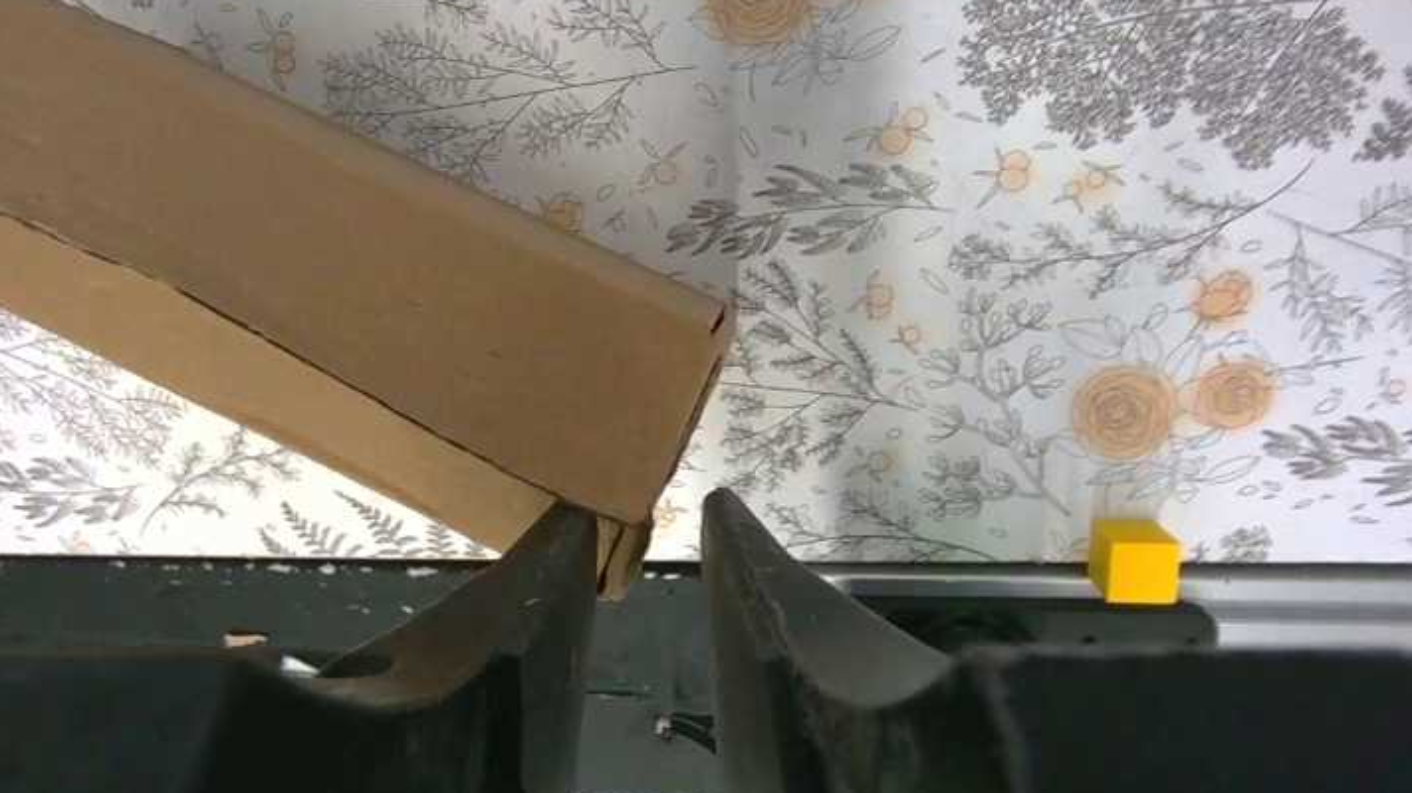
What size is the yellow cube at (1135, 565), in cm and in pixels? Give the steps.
Real size ≈ 3.3 cm
Edges: (1135, 520), (1135, 603)
Apparent size = 603 - 520 = 83 px
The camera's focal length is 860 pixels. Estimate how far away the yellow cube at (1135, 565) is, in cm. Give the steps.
Depth = focal length * real size / apparent size = 860 * 3.3 / 83 = 34.2 cm
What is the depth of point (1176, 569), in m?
0.33
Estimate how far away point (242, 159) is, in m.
0.15
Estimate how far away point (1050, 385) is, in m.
0.34
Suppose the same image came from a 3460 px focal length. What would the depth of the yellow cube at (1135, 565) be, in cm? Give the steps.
Depth = focal length * real size / apparent size = 3460 * 3.3 / 83 = 137.6 cm
